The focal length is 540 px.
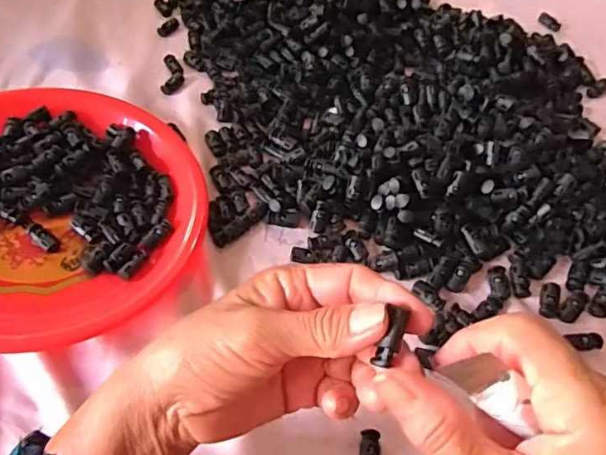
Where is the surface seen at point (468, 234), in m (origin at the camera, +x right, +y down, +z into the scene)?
(0.131, 0.006, 0.453)

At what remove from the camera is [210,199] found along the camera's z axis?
0.457 m

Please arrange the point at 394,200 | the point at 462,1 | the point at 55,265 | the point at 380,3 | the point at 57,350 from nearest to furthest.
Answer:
1. the point at 57,350
2. the point at 55,265
3. the point at 394,200
4. the point at 380,3
5. the point at 462,1

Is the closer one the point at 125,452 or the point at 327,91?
the point at 125,452

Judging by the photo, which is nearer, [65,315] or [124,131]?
[65,315]

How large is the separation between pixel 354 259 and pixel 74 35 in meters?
0.395

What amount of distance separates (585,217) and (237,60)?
1.156ft

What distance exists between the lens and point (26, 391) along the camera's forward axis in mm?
345

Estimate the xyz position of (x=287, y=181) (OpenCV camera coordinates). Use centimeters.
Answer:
(-1.5, -3.9, 47.4)

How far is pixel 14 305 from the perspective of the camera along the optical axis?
14.88 inches

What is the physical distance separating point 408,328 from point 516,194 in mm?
271

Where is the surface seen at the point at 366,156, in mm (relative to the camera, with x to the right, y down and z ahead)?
(52, -60, 470)

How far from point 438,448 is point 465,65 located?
45.8 cm

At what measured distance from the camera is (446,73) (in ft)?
1.903

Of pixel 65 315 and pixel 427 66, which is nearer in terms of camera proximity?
pixel 65 315

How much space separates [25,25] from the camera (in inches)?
22.60

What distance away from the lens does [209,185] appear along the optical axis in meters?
0.461

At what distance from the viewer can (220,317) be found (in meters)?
0.246

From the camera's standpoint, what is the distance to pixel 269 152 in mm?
501

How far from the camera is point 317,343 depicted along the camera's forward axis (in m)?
0.238

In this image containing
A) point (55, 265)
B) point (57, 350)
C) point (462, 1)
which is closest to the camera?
point (57, 350)

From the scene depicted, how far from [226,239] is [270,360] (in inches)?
8.26

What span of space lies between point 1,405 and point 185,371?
18.3 centimetres
